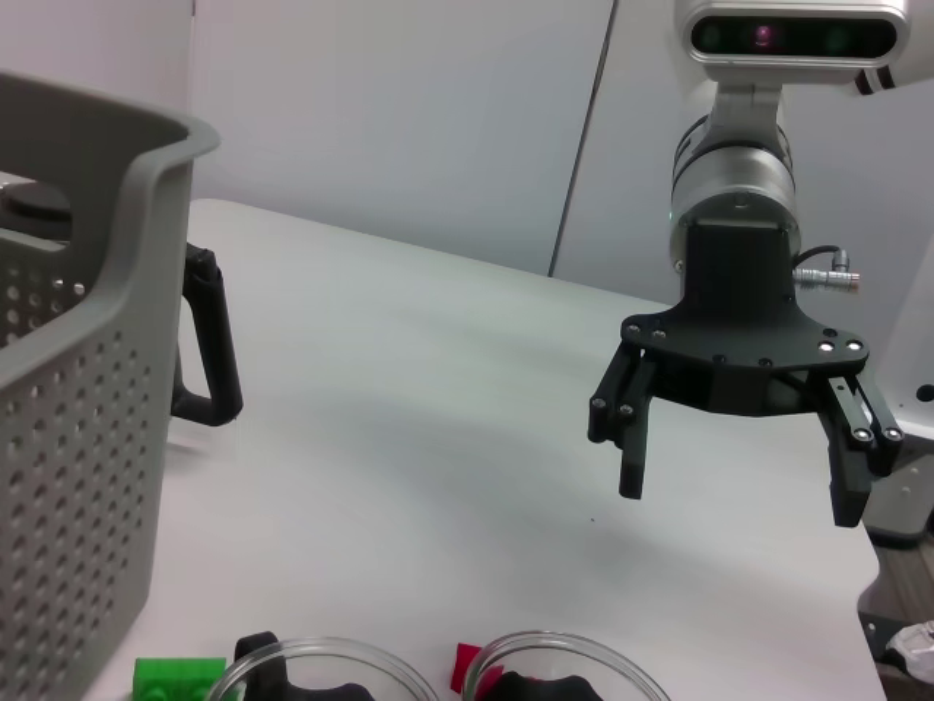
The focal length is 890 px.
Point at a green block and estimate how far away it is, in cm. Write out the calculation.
Pixel: (161, 679)
Endpoints: (133, 679), (216, 679)
Size in pixels = 216 − 133 = 83 px
Real size ≈ 2.8 cm
Distance from the camera = focal length × real size / size in pixels = 890 × 2.8 / 83 = 30.0 cm
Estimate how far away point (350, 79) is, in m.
0.88
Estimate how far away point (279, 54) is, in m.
0.87
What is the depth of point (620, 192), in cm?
90.0
